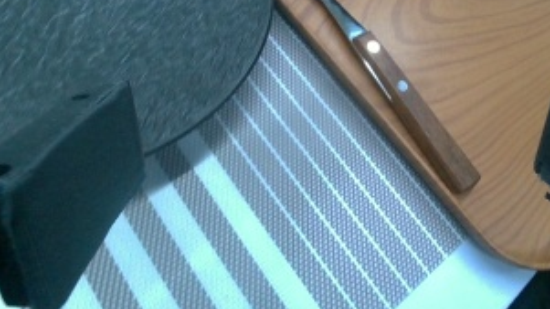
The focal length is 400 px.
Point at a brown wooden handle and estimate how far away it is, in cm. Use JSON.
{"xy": [452, 165], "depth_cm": 19.5}
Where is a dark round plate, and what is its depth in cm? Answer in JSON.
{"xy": [81, 0], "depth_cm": 19.4}
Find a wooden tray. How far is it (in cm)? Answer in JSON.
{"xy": [512, 0], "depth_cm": 26.9}
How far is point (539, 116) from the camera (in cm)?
23.2
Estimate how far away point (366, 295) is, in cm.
17.2
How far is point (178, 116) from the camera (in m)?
0.167
